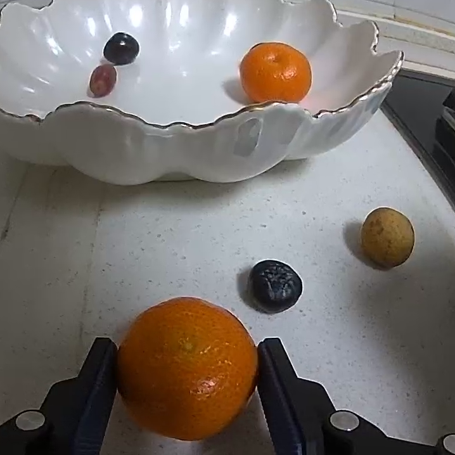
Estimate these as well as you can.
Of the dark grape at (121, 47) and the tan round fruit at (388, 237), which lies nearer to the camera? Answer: The tan round fruit
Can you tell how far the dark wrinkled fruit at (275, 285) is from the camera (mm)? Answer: Around 148 millimetres
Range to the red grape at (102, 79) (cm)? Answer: Around 25.0 centimetres
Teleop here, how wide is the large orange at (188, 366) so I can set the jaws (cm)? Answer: Around 4.1 centimetres
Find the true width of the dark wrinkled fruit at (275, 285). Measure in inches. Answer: Around 0.8 inches
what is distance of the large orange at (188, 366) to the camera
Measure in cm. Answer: Around 10.2 centimetres
